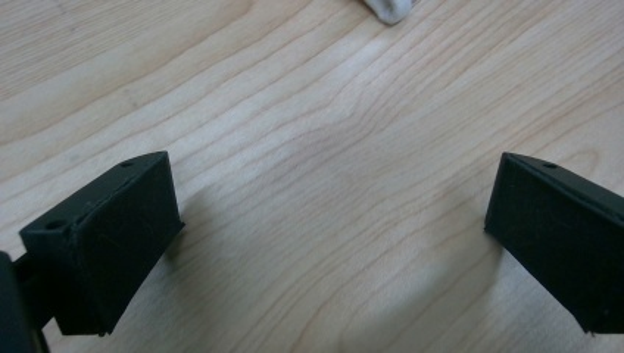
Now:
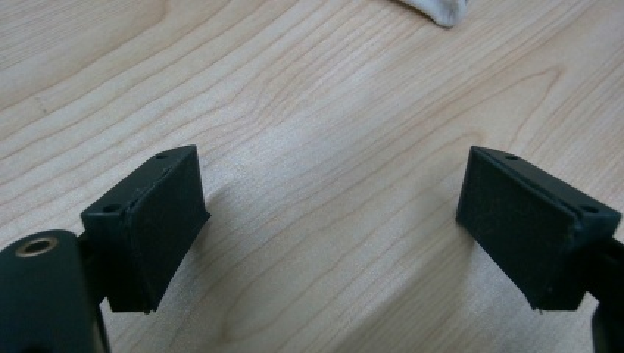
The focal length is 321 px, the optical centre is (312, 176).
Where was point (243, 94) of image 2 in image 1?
[340, 96]
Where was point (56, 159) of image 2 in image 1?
hidden
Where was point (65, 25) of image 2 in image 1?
[149, 13]
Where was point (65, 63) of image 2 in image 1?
[152, 54]
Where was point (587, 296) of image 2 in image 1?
out of view
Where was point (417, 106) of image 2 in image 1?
[523, 118]
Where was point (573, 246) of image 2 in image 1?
on the gripper
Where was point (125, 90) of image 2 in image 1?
[216, 86]
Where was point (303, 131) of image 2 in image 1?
[407, 140]
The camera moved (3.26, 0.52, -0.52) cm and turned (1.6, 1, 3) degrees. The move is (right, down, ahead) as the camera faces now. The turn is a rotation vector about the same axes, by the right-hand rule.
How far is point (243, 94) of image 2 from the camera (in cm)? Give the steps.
In image 1: (340, 96)
Lens distortion: small
With the camera's turn undone = (340, 96) rotated by (-1.6, -1, -3) degrees = (330, 104)
Disparity in x = 330 − 243 = 87 px
Pixels from centre = 330 − 312 = 18 px
Depth = (focal length × move right − pixels from centre × move ahead) ÷ disparity = (321 × 3.26 − 18 × (-0.52)) ÷ 87 = (1046.46 − (-9.36)) ÷ 87 = 1055.82 ÷ 87 = 12.1 cm
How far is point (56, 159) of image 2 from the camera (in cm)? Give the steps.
In image 1: hidden, so can't triangulate
Depth ≈ 10.8 cm
